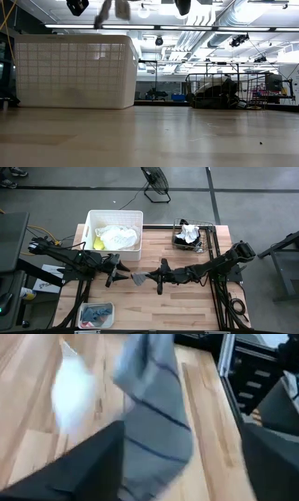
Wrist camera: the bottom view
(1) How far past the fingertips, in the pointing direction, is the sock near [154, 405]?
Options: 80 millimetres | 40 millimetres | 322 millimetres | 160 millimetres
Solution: 40 millimetres
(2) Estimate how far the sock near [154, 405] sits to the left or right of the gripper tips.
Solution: Left: 12 millimetres.
